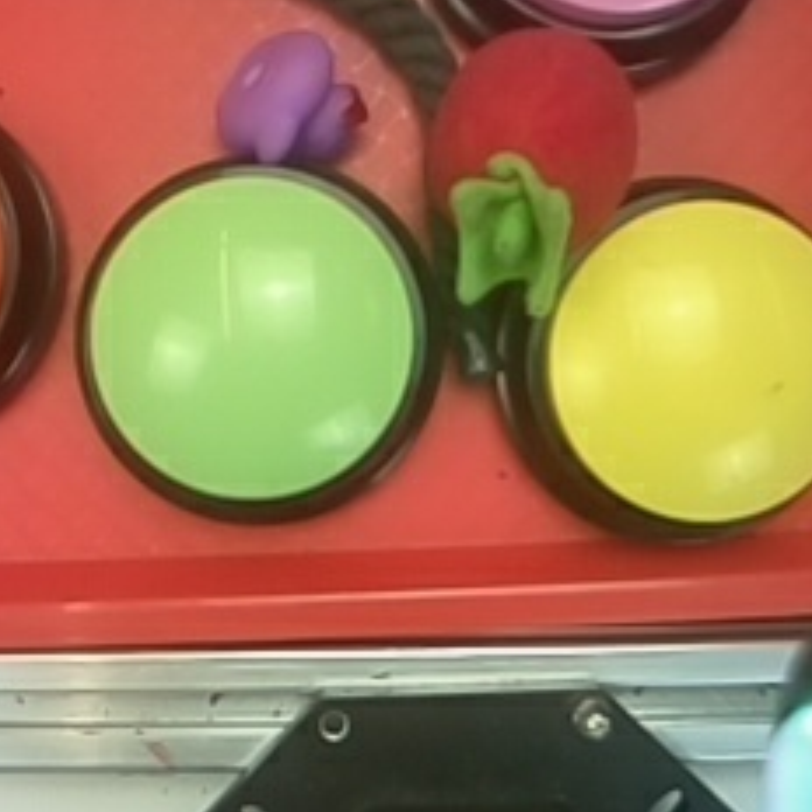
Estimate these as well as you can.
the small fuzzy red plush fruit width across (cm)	4.3
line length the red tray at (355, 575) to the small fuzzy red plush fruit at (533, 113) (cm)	11.6
